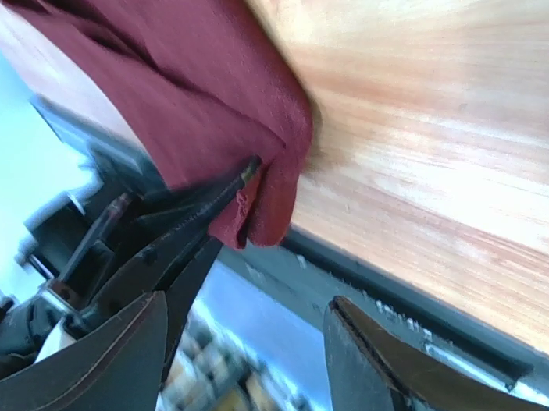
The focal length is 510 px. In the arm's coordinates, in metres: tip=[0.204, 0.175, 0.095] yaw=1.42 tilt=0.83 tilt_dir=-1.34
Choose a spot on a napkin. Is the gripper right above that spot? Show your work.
Napkin: at (187, 79)
Where the gripper would land: (422, 125)
Gap right in the image: about -0.117 m
Gap up in the image: about -0.059 m, ignoring height (the point only appears above the landing spot because of the viewpoint)
Image right, in the arm's axes = (cos(yaw), sin(yaw)) = (cos(1.42), sin(1.42)) = (0.150, 0.989)
Image up, in the arm's axes = (-sin(yaw), cos(yaw)) = (-0.989, 0.150)
Move = gap right * image right + gap up * image up = -0.117 * (0.150, 0.989) + (-0.059) * (-0.989, 0.150) = (0.041, -0.125) m
New position = tip + move = (0.204, 0.175) + (0.041, -0.125) = (0.245, 0.050) m
Distance to move = sqrt(0.041^2 + (-0.125)^2) = 0.132 m
Lined up (within 0.02 m)? 0.132 >= 0.02, so no
